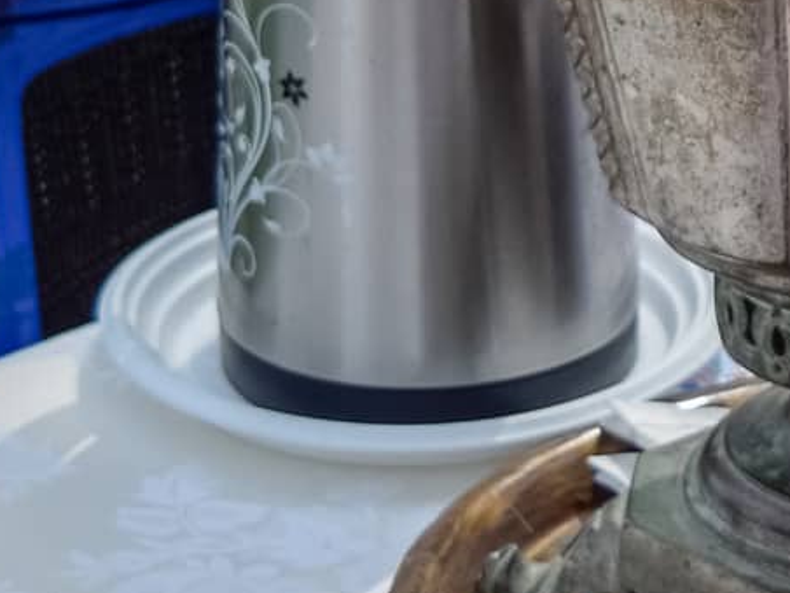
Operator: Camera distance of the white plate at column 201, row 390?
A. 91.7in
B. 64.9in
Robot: B.
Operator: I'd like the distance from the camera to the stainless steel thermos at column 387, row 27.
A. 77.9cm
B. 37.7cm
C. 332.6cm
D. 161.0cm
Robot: D.
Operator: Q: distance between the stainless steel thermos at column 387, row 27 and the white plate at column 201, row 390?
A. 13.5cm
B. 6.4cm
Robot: A.
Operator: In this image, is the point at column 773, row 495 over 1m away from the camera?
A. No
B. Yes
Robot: B.
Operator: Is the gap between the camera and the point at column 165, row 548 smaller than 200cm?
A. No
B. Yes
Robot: B.
